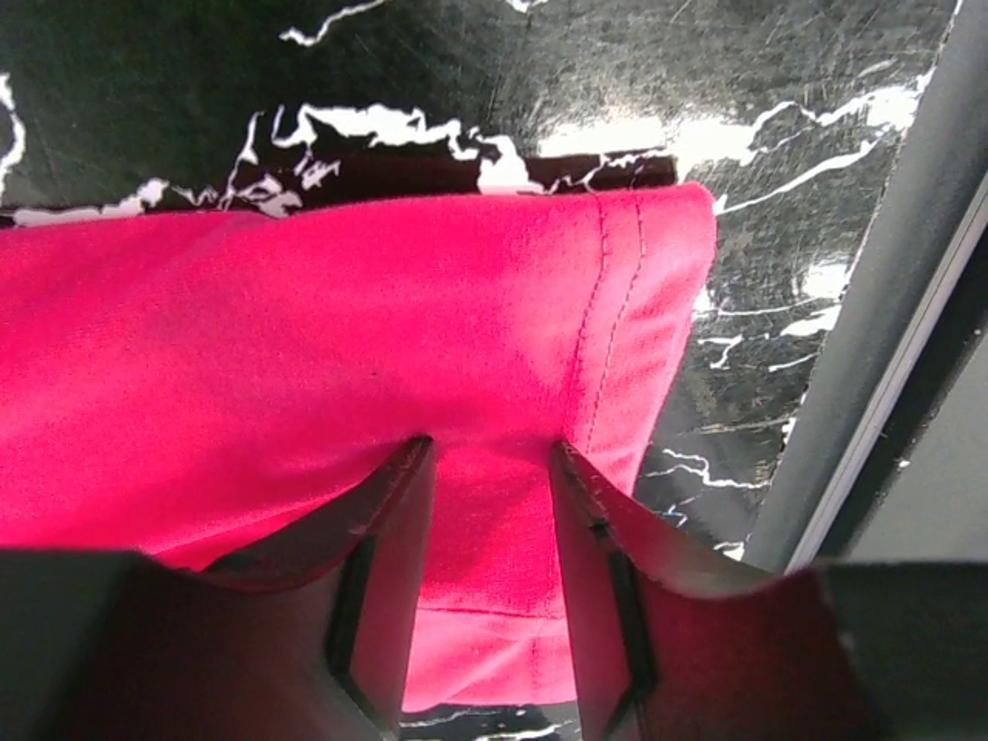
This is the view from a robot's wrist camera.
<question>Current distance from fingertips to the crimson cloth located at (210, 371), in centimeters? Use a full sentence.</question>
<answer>The straight-line distance between the gripper tips and the crimson cloth located at (210, 371) is 6.6 cm.</answer>
